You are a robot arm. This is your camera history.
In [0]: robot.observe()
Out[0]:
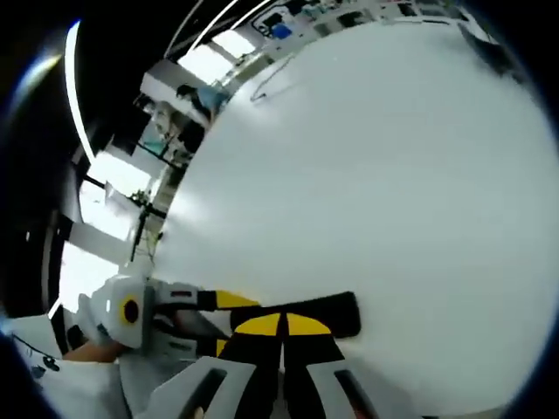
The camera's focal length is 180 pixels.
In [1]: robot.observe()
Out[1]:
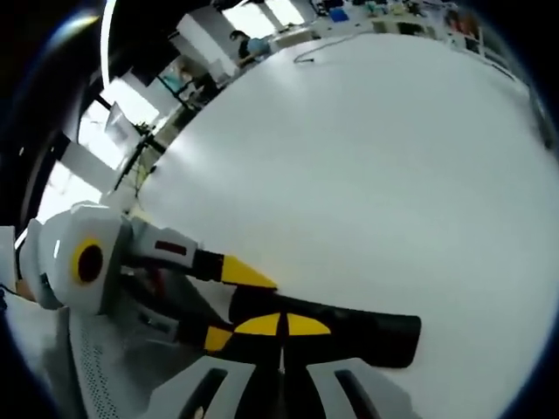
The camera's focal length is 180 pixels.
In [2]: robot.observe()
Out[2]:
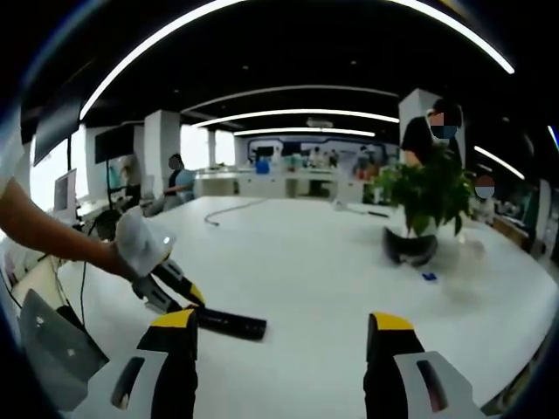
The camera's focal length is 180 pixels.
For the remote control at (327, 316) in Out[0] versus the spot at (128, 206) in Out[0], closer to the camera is the remote control at (327, 316) in Out[0].
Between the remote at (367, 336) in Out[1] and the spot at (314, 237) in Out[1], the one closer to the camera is the remote at (367, 336) in Out[1].
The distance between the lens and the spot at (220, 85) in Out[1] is 93.0 inches.
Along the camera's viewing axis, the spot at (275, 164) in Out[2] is 137.1 inches out.
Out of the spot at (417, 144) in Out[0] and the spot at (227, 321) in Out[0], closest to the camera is the spot at (417, 144) in Out[0].
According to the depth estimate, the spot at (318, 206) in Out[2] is 39.9 inches from the camera.
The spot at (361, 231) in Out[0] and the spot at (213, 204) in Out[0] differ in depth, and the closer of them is the spot at (361, 231) in Out[0].
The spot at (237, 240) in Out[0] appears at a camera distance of 10.8 inches.
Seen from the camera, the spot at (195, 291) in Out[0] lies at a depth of 6.4 inches.
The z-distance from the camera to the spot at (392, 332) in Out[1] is 3.6 inches.
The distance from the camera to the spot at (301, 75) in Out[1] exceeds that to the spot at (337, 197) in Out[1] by 7.4 inches.
